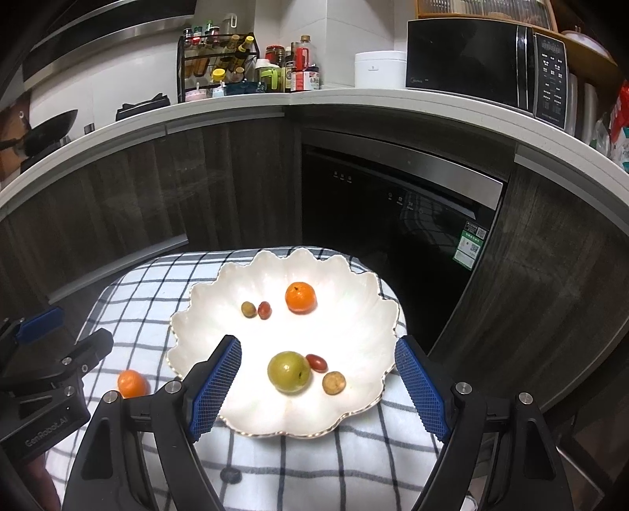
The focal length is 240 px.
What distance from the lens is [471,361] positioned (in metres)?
0.435

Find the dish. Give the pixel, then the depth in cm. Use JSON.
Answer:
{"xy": [314, 412], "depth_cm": 23.3}

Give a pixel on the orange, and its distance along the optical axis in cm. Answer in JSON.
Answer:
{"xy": [300, 298], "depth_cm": 34.7}

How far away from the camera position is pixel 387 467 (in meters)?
0.181

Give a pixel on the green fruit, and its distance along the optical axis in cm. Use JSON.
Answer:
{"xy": [288, 372], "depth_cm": 23.9}

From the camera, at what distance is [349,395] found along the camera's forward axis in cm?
24.3

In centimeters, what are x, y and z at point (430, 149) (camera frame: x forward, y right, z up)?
(36.9, 20.6, 22.0)

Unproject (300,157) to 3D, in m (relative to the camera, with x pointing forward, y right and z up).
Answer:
(0.720, -0.056, 0.366)

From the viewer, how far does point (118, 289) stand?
382 millimetres

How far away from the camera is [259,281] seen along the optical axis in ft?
1.237

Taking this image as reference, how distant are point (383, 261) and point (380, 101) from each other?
0.380 m

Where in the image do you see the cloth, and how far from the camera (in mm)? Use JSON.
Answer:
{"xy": [354, 464], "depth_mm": 190}

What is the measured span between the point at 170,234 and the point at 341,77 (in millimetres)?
806

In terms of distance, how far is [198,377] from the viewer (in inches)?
3.09

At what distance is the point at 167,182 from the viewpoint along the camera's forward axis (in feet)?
1.786

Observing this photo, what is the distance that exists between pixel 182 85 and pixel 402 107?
33.31 inches

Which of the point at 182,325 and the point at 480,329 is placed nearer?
the point at 182,325

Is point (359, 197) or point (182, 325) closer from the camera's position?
point (182, 325)

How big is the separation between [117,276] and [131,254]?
8.9cm

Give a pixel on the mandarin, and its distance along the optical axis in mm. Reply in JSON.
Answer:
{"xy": [133, 384], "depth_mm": 216}

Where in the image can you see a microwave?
[488,65]

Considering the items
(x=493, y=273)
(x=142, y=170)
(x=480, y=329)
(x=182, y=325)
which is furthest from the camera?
(x=142, y=170)

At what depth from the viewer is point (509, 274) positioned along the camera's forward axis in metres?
0.316
